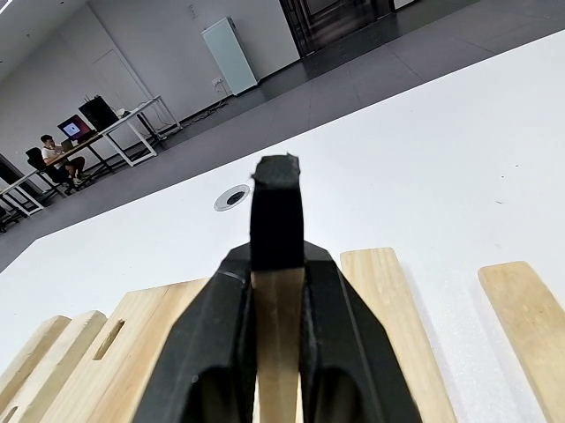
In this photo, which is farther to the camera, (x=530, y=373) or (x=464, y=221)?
(x=464, y=221)

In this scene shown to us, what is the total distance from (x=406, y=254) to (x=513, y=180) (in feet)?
0.34

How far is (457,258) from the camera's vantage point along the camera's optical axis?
170 millimetres

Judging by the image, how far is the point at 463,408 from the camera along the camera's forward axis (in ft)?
0.38

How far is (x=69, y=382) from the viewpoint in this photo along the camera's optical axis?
21.6cm

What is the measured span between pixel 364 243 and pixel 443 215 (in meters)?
0.06

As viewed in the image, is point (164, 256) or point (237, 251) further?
point (164, 256)

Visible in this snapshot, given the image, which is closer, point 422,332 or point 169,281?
point 422,332

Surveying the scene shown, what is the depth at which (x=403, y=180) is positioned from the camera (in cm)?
25.2

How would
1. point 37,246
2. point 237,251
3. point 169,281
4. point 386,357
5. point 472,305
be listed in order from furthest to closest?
point 37,246 → point 169,281 → point 472,305 → point 237,251 → point 386,357

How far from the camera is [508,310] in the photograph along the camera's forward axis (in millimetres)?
133

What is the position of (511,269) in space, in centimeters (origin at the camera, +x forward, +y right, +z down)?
(14.8, 12.7, 2.3)

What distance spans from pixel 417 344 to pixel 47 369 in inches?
11.73

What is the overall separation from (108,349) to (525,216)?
12.88 inches

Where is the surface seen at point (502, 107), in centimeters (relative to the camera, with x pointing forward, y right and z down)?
(26.5, 22.1, -12.0)

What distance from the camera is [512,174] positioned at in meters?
0.20

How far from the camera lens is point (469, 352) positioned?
0.13 metres

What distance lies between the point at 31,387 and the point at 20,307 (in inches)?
12.17

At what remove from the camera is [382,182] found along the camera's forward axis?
26.3cm

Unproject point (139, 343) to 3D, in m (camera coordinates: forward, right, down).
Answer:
(0.212, -0.112, 0.091)

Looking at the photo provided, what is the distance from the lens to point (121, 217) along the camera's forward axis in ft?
1.88

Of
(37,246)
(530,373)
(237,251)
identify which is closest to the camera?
(237,251)

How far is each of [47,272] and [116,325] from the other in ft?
1.34
